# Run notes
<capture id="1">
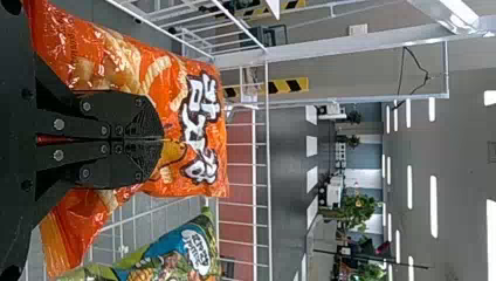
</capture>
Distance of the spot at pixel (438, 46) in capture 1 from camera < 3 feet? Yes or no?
No.

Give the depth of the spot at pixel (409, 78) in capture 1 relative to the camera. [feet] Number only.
5.5

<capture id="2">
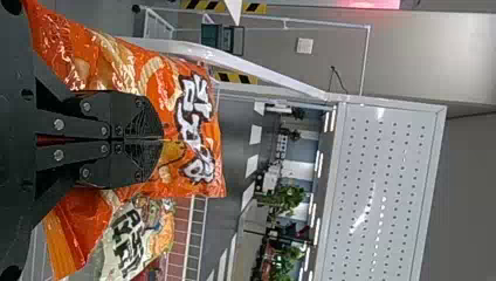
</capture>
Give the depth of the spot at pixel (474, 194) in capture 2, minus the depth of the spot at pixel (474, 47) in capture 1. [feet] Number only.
1.7

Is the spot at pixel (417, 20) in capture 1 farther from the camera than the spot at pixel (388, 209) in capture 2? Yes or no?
Yes.

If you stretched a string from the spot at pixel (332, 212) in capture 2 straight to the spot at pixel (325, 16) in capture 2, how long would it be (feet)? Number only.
6.5

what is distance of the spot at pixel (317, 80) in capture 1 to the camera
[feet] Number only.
6.4

